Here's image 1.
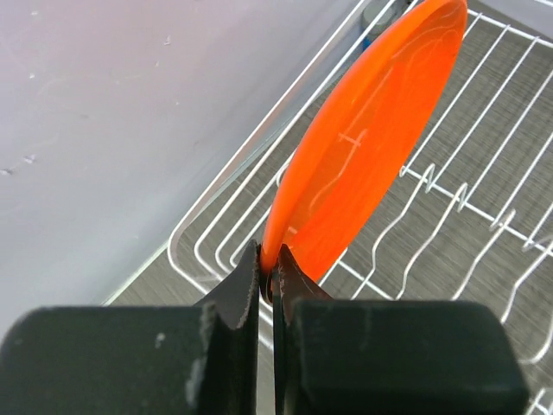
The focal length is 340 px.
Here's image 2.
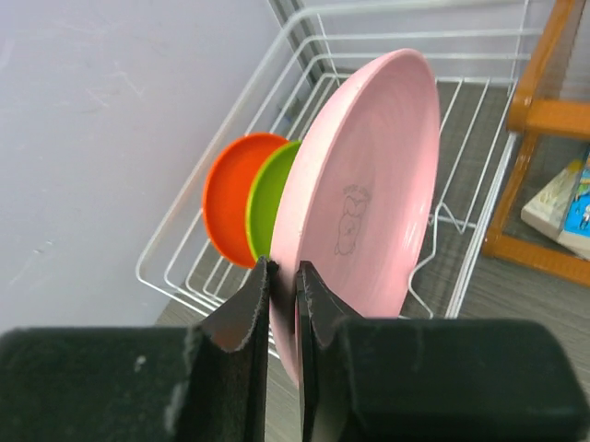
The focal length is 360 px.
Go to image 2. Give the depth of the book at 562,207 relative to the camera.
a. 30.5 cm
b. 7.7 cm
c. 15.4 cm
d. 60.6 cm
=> a. 30.5 cm
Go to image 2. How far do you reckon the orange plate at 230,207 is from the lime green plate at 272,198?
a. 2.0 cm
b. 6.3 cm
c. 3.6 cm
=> b. 6.3 cm
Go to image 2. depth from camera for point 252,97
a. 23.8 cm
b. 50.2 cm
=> b. 50.2 cm
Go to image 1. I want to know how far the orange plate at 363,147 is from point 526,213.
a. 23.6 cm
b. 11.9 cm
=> a. 23.6 cm
